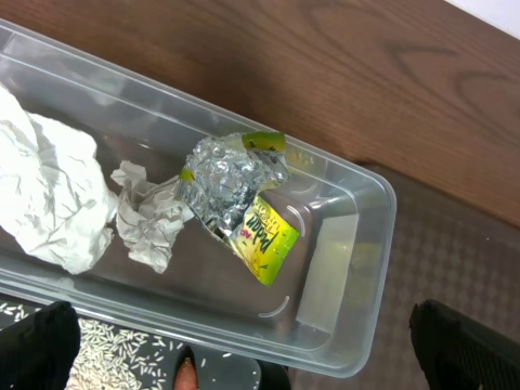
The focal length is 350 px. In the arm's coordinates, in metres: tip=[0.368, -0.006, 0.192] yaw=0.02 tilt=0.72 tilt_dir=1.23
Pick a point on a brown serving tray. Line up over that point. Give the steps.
Brown serving tray: pixel (468, 261)
Spot straight below the gripper: (166, 285)
Error right in the image ~ 0.312 m
Error up in the image ~ 0.024 m
Image right, in the arm's axes = (cos(yaw), sin(yaw)) = (cos(0.02), sin(0.02)) = (1.000, 0.020)
Image up, in the arm's axes = (-sin(yaw), cos(yaw)) = (-0.020, 1.000)
Move = error right * image right + error up * image up = 0.312 * (1.000, 0.020) + 0.024 * (-0.020, 1.000) = (0.312, 0.030) m
New position = tip + move = (0.368, -0.006) + (0.312, 0.030) = (0.680, 0.024) m
Length of the move = sqrt(0.312**2 + 0.030**2) = 0.313 m
Lined up to begin with (within 0.02 m)? 0.313 >= 0.02, so no
